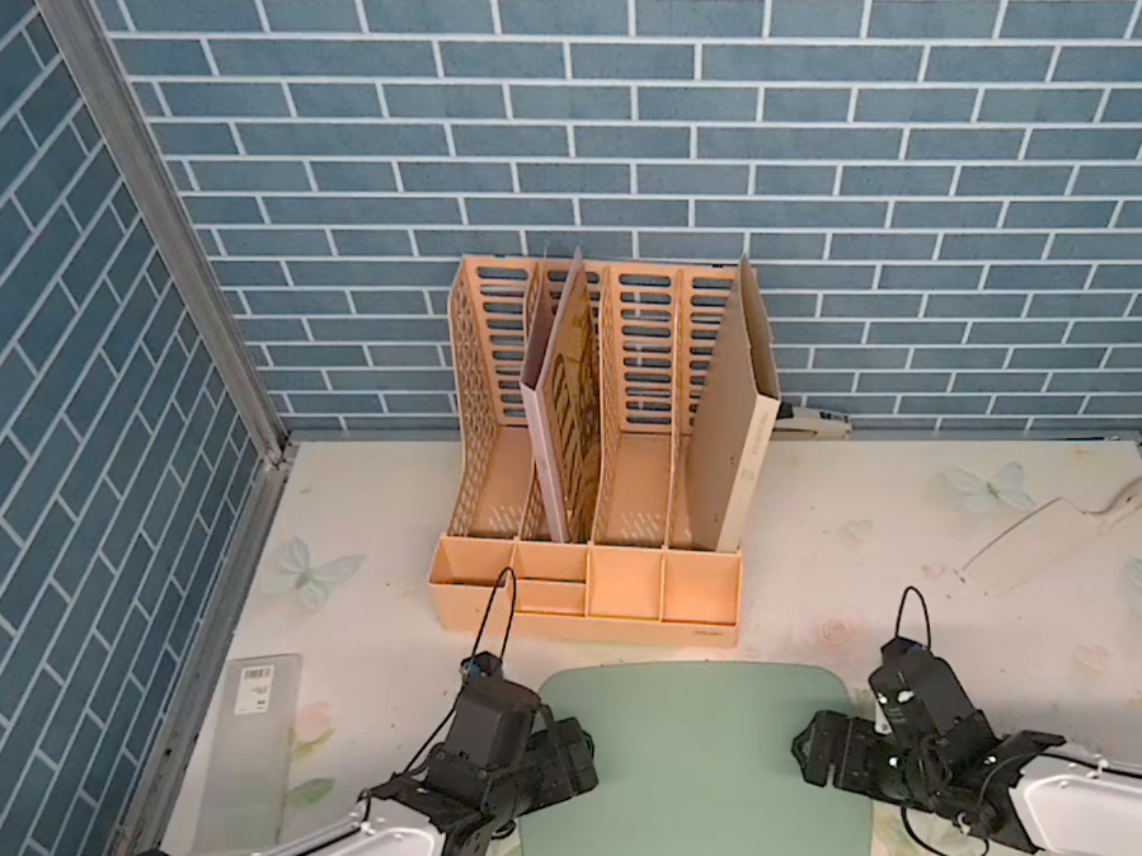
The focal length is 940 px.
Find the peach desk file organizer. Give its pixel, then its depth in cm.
(601, 457), 106.2 cm
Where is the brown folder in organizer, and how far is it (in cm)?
(565, 450), 95.9 cm
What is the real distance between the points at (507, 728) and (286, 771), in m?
0.34
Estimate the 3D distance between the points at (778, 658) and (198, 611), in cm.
68.3
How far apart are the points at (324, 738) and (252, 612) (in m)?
0.20
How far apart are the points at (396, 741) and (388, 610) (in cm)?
16.8
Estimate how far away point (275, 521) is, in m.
1.16
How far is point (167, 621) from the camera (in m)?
1.04
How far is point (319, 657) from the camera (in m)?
1.02
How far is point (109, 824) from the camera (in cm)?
93.5
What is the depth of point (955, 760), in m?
0.71
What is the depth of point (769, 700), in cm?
100.0
